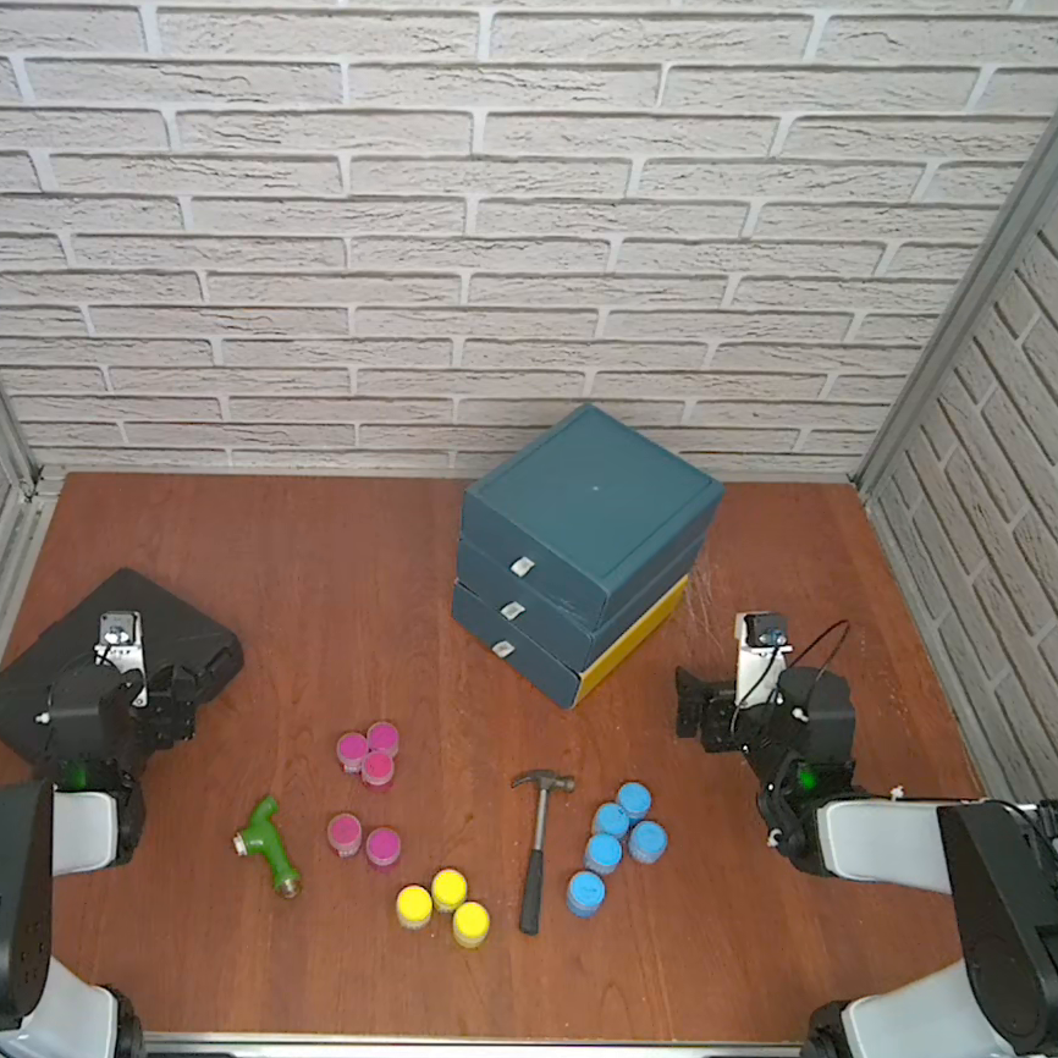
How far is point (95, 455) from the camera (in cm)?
124.4
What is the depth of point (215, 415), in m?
1.196
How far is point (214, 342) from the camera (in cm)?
111.1
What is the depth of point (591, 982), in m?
0.826
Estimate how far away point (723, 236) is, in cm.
99.4
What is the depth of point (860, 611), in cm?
109.4
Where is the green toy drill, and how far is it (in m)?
(260, 837), 0.888 m
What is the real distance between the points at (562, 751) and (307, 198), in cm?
66.4
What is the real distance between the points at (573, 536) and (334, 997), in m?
0.486
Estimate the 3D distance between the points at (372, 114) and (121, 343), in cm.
42.6
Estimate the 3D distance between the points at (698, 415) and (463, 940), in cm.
74.5
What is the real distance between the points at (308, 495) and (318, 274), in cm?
30.7
